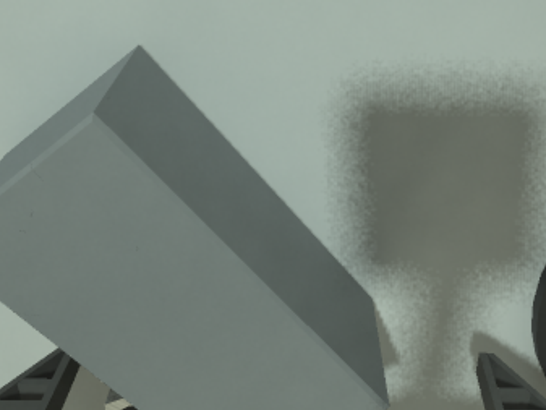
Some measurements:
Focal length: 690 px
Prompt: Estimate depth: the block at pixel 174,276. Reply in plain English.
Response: That's 117 mm.

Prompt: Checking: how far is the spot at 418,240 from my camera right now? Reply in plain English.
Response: 154 mm, roughly.

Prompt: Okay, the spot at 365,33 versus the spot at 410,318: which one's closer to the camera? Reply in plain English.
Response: The spot at 365,33, by the look of it.

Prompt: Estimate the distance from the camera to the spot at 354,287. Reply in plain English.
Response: About 155 mm.

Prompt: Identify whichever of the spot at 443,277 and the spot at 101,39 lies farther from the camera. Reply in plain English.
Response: The more distant is the spot at 443,277.

